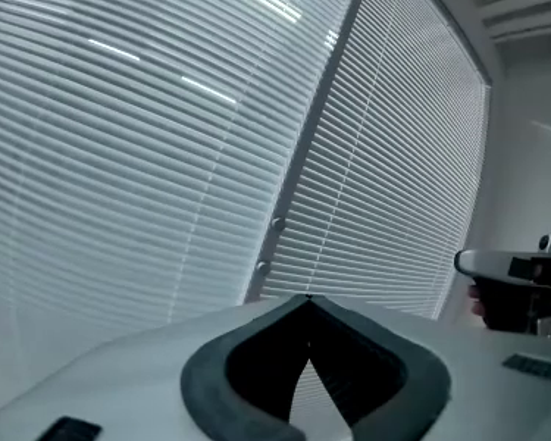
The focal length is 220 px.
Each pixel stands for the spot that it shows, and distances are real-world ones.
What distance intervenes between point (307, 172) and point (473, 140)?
1.187 m

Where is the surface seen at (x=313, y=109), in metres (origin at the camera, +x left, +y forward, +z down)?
(-0.094, 0.514, -0.284)

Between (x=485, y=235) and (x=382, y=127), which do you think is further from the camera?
(x=485, y=235)

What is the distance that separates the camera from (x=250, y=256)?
552 mm

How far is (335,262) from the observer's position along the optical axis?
66.6 cm

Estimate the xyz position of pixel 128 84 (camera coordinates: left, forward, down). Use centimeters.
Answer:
(31.5, 37.0, -26.7)

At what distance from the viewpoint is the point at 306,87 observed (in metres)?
0.502

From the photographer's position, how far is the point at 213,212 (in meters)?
0.498

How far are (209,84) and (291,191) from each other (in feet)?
1.042

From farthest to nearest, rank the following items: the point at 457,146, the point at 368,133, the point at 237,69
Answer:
1. the point at 457,146
2. the point at 368,133
3. the point at 237,69

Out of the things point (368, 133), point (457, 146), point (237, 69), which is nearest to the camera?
point (237, 69)

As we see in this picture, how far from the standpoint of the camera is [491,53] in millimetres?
871

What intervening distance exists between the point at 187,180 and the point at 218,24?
0.370 meters

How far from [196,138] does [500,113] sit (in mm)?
1960

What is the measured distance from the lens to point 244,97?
0.460 meters

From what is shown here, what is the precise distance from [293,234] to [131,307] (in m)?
0.432

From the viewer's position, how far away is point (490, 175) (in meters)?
1.052

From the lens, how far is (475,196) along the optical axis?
40.21 inches

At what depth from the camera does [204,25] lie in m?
0.384

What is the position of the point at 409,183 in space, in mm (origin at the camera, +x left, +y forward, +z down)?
(-507, 740, -133)

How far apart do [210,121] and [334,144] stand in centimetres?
33.2

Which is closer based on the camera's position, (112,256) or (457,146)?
(112,256)

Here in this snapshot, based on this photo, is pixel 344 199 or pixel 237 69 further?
pixel 344 199
